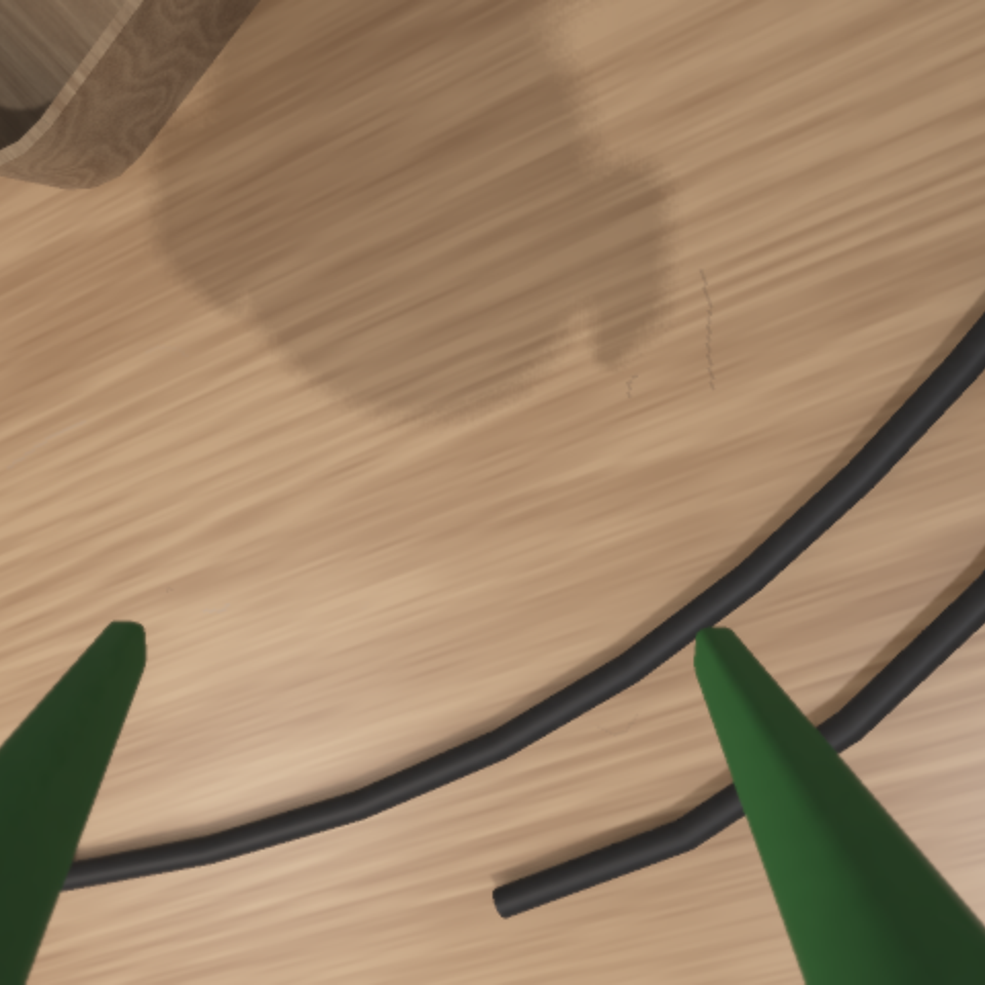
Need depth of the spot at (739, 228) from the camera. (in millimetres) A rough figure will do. 211
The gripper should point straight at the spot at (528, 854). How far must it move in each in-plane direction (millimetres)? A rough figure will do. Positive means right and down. (21, 85)
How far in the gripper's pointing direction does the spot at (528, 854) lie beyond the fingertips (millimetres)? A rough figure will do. 69
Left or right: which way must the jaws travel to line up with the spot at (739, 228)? right
